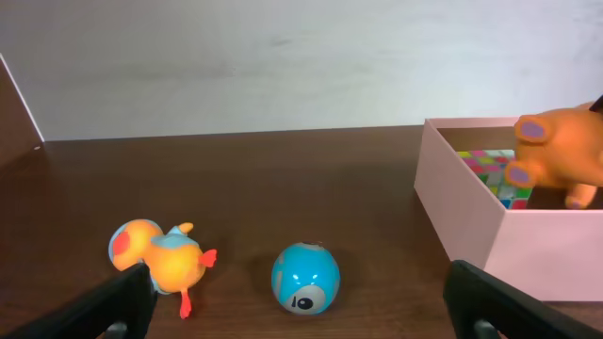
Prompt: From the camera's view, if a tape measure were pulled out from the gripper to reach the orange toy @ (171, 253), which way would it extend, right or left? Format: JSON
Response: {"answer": "left"}

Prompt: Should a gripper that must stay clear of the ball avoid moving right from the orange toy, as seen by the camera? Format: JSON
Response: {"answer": "yes"}

